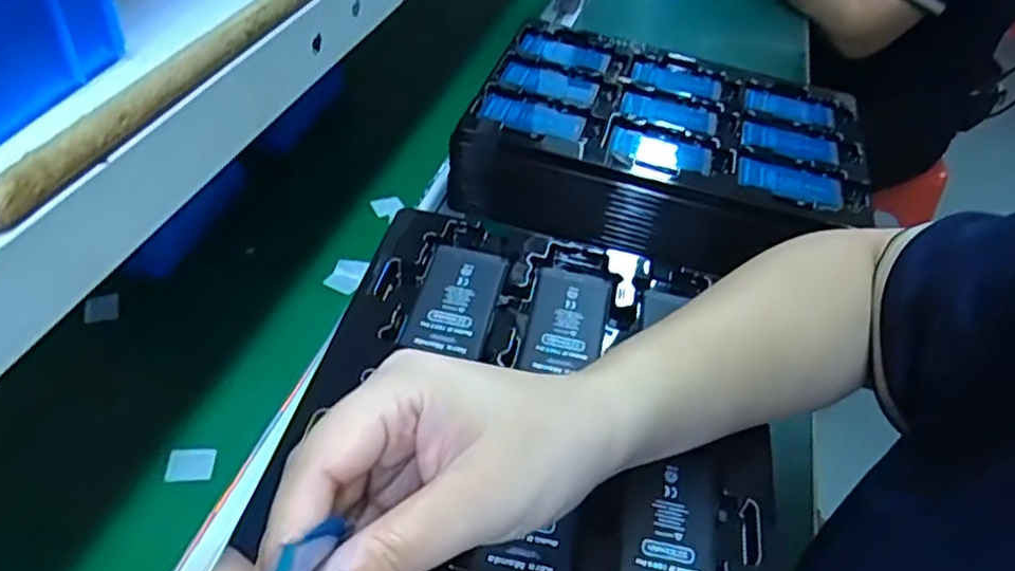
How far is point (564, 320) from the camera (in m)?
0.402
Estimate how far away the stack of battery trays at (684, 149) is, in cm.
63.1
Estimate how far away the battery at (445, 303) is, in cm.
40.3
